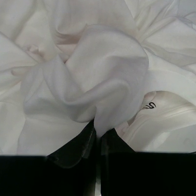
closer one (the t-shirt near (99,74), the surface at (140,136)) ... The t-shirt near (99,74)
sensor-to-surface at (193,103) distance ... 225 mm
the surface at (122,99) range from camera ... 137 mm
the surface at (191,15) depth ... 308 mm
the t-shirt near (99,74) / the surface at (140,136) distance ... 109 mm
the surface at (32,46) vs the surface at (74,135) farther ... The surface at (32,46)
the surface at (158,19) depth ... 282 mm
